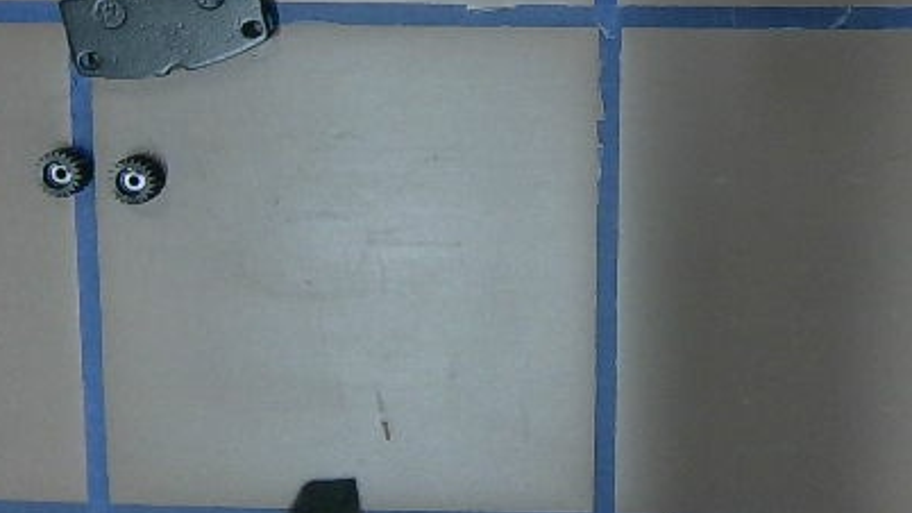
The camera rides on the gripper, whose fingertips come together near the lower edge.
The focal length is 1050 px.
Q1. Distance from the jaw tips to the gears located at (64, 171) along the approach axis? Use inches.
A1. The gears located at (64, 171): 12.5 in.

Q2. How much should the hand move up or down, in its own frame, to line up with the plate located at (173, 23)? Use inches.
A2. You'd move 2.5 in up.

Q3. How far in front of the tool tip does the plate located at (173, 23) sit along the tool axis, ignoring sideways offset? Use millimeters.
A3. 311 mm forward.

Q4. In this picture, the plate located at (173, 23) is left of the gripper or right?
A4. Hmm, left.

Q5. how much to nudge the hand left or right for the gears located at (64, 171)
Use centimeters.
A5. Best guess: 25.5 cm to the left.

